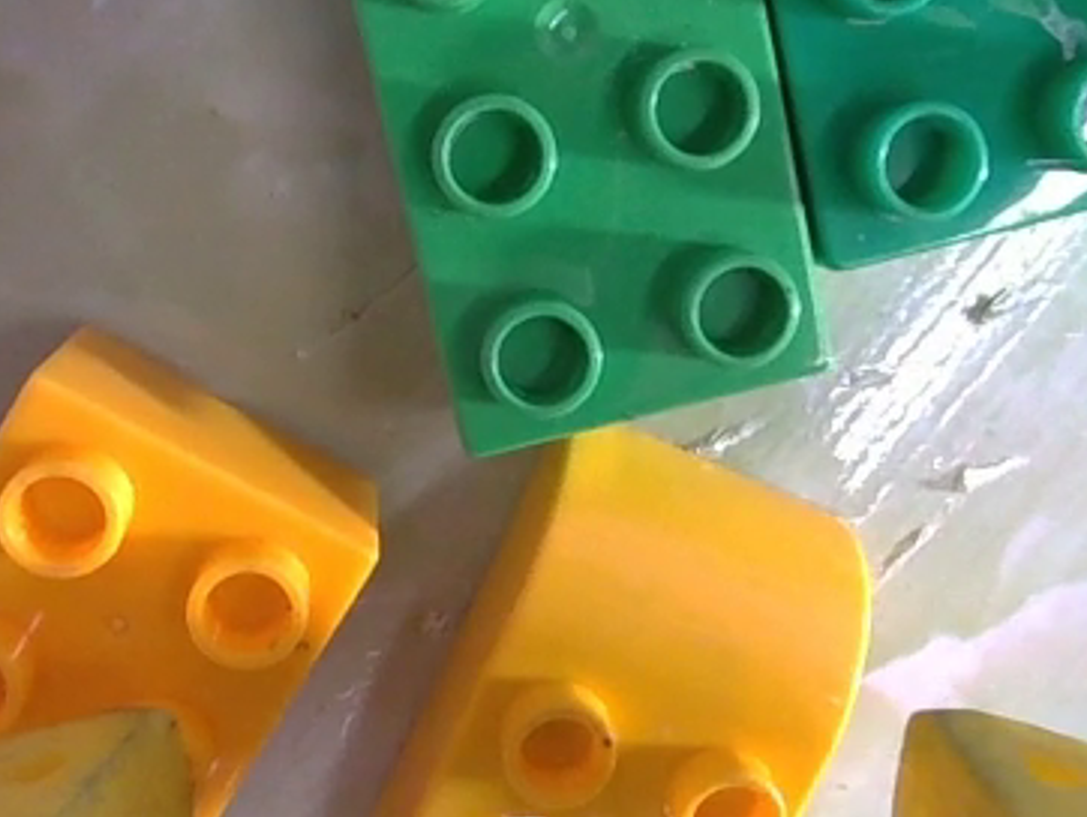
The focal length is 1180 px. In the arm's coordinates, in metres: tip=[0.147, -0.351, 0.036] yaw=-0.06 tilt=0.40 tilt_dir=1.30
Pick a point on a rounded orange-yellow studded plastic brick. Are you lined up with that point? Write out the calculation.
Rounded orange-yellow studded plastic brick: at (602, 758)
Spot straight below the gripper: (533, 664)
Gap right in the image: about 0.005 m
Gap up in the image: about -0.008 m
Image right, in the arm's axes = (cos(yaw), sin(yaw)) = (cos(-0.06), sin(-0.06)) = (0.998, -0.060)
Image up, in the arm's axes = (-sin(yaw), cos(yaw)) = (0.060, 0.998)
Move = gap right * image right + gap up * image up = 0.005 * (0.998, -0.060) + (-0.008) * (0.060, 0.998) = (0.005, -0.008) m
Target = tip + move = (0.147, -0.351) + (0.005, -0.008) = (0.152, -0.359) m
Length of the move = sqrt(0.005^2 + (-0.008)^2) = 0.009 m
Lined up (within 0.02 m)? 0.009 < 0.02, so yes
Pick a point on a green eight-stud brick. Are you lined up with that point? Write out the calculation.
Green eight-stud brick: at (557, 25)
Spot straight below the gripper: (533, 664)
Gap right in the image: about 0.001 m
Gap up in the image: about 0.053 m
Image right, in the arm's axes = (cos(yaw), sin(yaw)) = (cos(-0.06), sin(-0.06)) = (0.998, -0.060)
Image up, in the arm's axes = (-sin(yaw), cos(yaw)) = (0.060, 0.998)
Move = gap right * image right + gap up * image up = 0.001 * (0.998, -0.060) + 0.053 * (0.060, 0.998) = (0.004, 0.053) m
Target = tip + move = (0.147, -0.351) + (0.004, 0.053) = (0.151, -0.298) m
Length of the move = sqrt(0.004^2 + 0.053^2) = 0.053 m
Lined up (within 0.02 m)? 0.053 >= 0.02, so no
